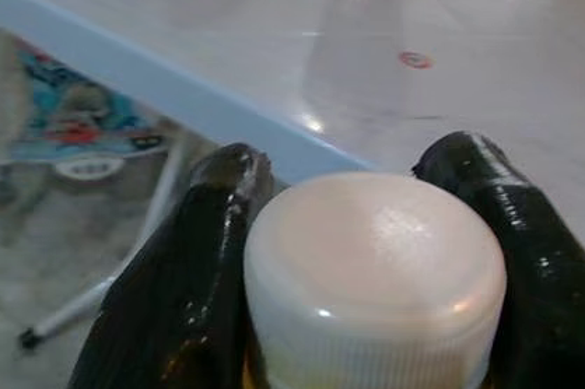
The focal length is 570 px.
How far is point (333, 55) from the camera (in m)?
0.384
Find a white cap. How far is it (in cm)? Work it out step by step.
Pixel: (375, 276)
Endpoints: (252, 313), (498, 313)
Size in pixels = 498 - 252 = 246 px
True size ≈ 2.6 cm
Depth = focal length * true size / size in pixels = 570 * 2.6 / 246 = 6.0 cm
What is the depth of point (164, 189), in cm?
91.7
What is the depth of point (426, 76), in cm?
38.3
